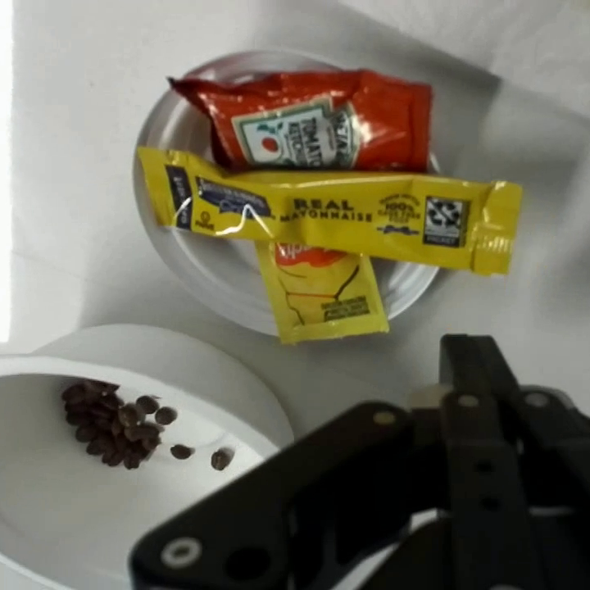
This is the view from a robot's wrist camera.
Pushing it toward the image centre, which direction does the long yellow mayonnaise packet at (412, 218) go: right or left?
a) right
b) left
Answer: b) left
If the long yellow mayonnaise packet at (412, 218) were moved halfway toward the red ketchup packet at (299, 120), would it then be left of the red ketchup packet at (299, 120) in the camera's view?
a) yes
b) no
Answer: b) no
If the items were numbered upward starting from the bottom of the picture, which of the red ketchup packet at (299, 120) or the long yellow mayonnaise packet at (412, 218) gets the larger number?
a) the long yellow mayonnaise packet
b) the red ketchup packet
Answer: b) the red ketchup packet
